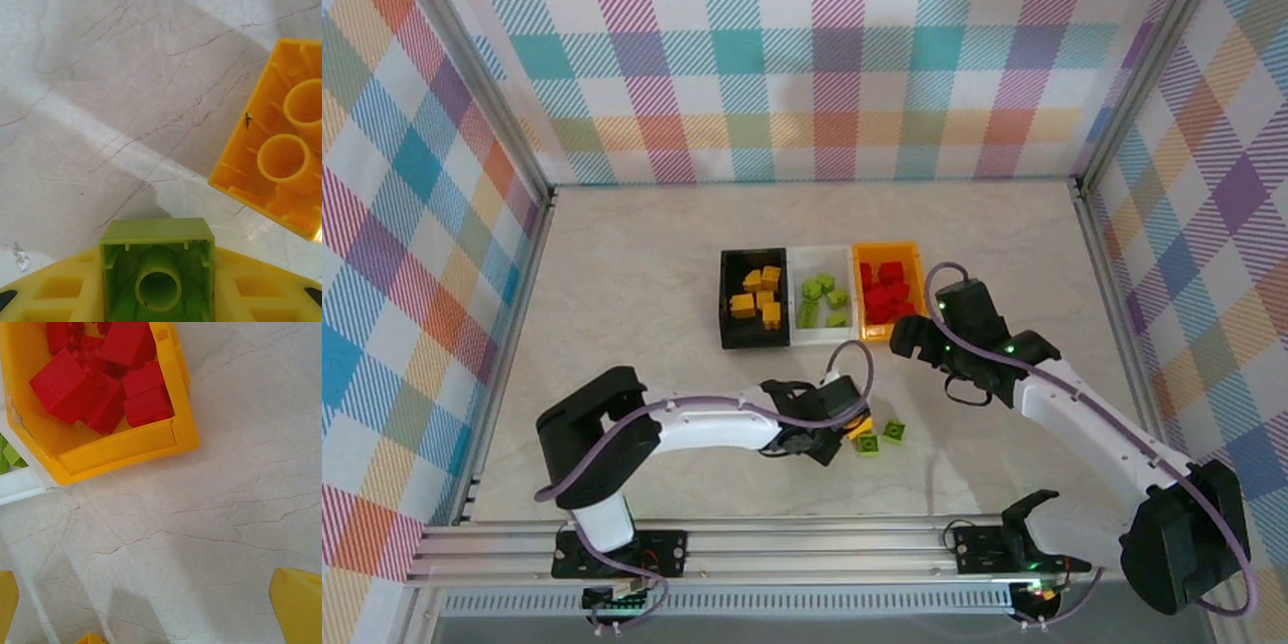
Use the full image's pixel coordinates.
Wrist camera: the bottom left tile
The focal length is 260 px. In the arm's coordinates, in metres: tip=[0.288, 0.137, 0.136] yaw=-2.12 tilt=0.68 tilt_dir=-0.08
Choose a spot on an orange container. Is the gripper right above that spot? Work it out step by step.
Orange container: pixel (129, 445)
Going straight down, the gripper lands at: (195, 547)
Error right in the picture ~ -0.038 m
Error up in the picture ~ 0.075 m
Picture right, in the arm's axes = (cos(yaw), sin(yaw)) = (cos(-2.12), sin(-2.12)) = (-0.522, -0.853)
Picture up, in the arm's axes = (-sin(yaw), cos(yaw)) = (0.853, -0.522)
Move = error right * picture right + error up * picture up = -0.038 * (-0.522, -0.853) + 0.075 * (0.853, -0.522) = (0.084, -0.007) m
New position = tip + move = (0.288, 0.137) + (0.084, -0.007) = (0.372, 0.130) m
Length of the move = sqrt(0.084**2 + (-0.007)**2) = 0.084 m
Lined up (within 0.02 m)? 0.084 >= 0.02, so no
